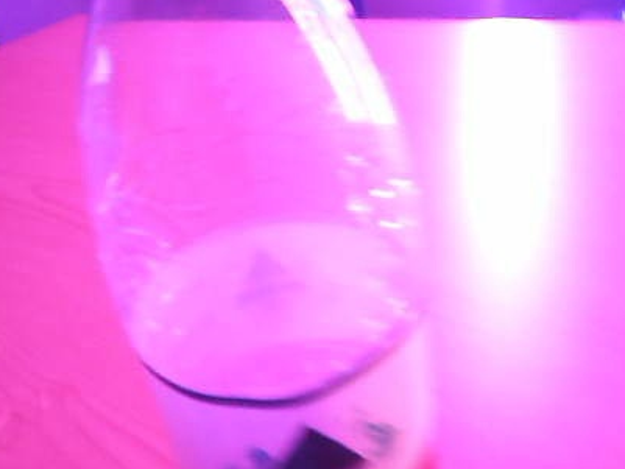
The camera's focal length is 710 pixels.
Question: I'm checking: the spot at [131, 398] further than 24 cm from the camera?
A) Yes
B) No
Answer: A) Yes

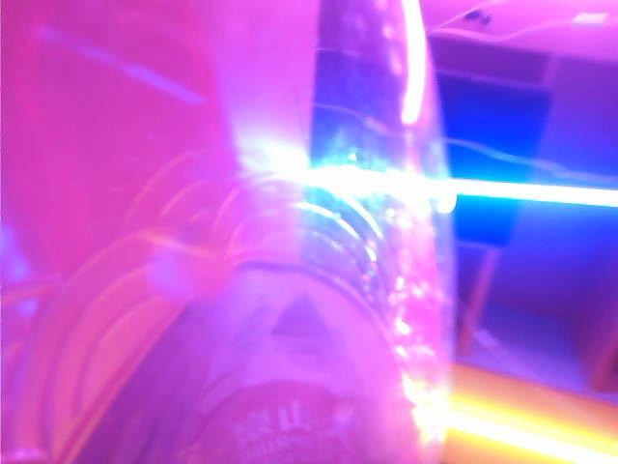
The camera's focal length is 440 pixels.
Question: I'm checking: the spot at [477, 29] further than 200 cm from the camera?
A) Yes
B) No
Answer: B) No

